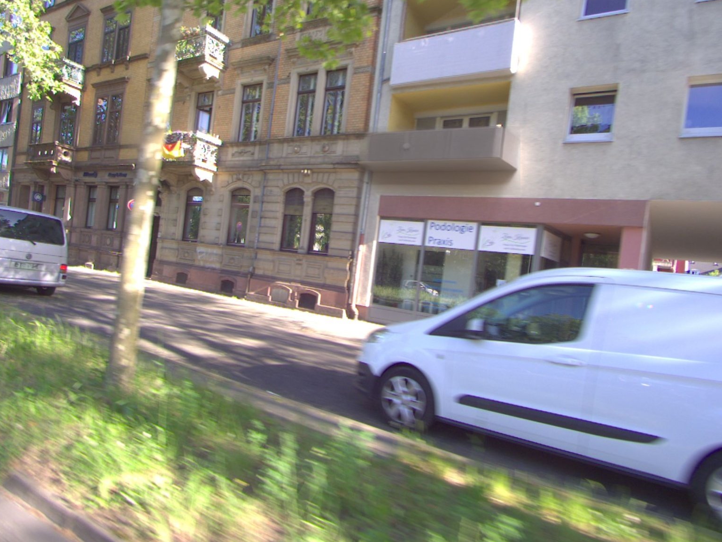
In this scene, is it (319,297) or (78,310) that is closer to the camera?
(78,310)

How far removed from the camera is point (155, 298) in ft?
45.1

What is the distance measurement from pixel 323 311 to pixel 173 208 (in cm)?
868

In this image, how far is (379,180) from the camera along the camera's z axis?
1354 cm

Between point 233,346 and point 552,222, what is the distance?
319 inches

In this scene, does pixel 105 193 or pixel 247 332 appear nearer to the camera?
pixel 247 332

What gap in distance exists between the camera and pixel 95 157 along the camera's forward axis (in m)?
21.8

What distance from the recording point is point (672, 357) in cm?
338

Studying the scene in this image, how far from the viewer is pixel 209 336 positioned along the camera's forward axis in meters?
8.09

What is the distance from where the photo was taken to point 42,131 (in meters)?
24.7

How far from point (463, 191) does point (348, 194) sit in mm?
3591

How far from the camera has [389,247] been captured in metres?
14.9

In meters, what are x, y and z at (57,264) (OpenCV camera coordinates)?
(-6.80, -0.13, 10.10)

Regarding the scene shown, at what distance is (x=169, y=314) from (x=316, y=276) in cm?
527

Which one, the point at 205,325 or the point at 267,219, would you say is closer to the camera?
the point at 205,325

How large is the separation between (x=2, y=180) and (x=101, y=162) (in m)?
10.1

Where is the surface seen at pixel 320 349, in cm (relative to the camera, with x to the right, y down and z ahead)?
(-76, 141, 865)

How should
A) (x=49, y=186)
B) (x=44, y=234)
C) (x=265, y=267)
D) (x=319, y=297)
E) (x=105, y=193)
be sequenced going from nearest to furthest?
(x=44, y=234) → (x=319, y=297) → (x=265, y=267) → (x=105, y=193) → (x=49, y=186)

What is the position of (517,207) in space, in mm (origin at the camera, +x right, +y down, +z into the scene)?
(3911, -1529, 11831)

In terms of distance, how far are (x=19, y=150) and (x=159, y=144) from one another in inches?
1141

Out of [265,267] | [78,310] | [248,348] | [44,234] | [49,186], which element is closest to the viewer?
[248,348]

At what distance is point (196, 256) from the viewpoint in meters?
17.8

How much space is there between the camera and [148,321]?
29.7 feet
